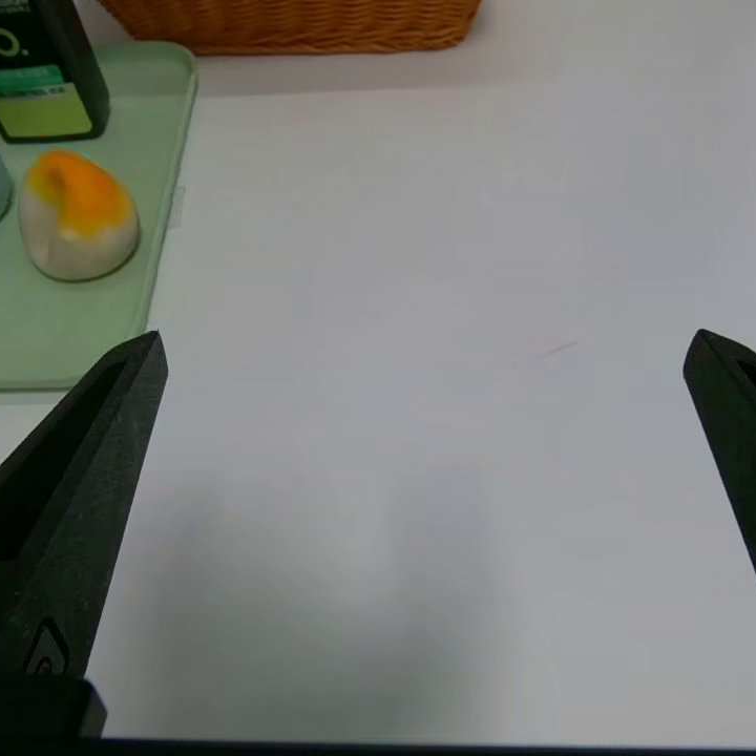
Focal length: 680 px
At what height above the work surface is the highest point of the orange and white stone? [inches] 2.0
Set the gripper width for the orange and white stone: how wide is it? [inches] 2.4
